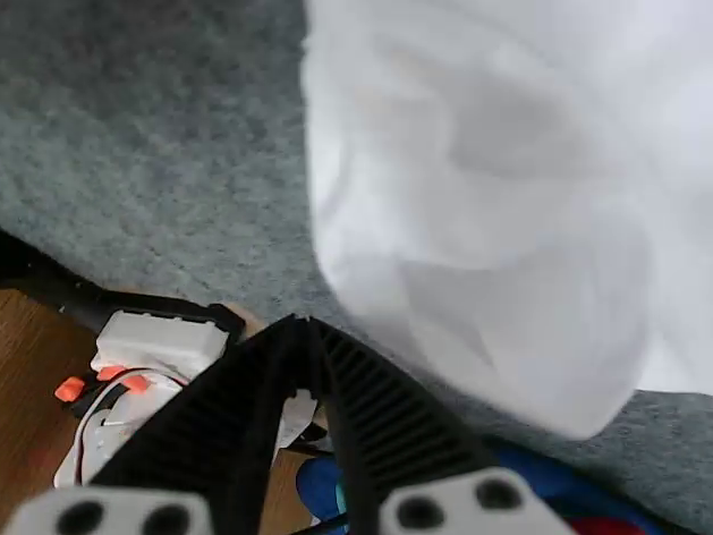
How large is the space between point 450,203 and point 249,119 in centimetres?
5.1

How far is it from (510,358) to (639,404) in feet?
0.144

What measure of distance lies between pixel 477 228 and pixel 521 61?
45 mm

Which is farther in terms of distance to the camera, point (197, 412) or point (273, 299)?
point (273, 299)

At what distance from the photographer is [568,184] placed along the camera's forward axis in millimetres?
110

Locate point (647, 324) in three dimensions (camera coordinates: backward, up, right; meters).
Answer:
(-0.141, -0.015, 0.079)

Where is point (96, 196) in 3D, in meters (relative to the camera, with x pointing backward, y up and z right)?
(-0.159, 0.022, -0.081)

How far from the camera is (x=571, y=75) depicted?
0.297ft

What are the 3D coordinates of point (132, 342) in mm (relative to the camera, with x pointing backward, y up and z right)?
(-206, -30, -90)

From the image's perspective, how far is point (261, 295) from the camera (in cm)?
18.0

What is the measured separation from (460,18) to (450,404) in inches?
6.07

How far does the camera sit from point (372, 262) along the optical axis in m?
0.148

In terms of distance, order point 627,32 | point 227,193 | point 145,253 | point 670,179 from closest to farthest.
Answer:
1. point 627,32
2. point 670,179
3. point 227,193
4. point 145,253

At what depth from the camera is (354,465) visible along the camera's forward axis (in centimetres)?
8.8

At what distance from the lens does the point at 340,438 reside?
0.317 feet

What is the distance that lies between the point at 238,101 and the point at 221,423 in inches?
2.70

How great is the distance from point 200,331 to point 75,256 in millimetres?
55

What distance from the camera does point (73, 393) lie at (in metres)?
0.243

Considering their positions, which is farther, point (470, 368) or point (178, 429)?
point (470, 368)

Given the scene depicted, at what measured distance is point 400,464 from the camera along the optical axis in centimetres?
8.7

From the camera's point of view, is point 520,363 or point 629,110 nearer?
point 629,110

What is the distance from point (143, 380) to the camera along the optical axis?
228mm

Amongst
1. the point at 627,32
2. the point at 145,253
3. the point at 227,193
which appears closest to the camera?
the point at 627,32
